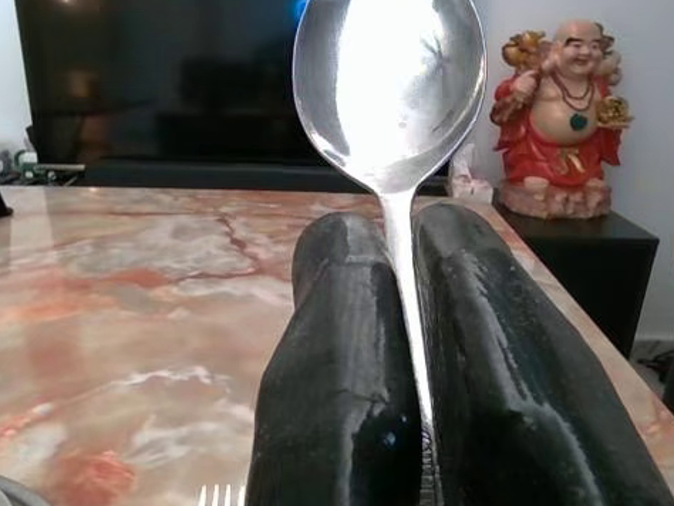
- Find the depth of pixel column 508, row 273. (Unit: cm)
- 7.4cm
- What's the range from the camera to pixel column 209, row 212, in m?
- 0.721m
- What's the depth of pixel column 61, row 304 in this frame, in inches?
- 18.0in
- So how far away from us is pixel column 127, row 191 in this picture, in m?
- 0.830m
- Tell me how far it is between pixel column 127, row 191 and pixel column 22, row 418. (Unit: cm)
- 55.9cm
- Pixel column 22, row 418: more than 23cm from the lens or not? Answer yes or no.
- yes
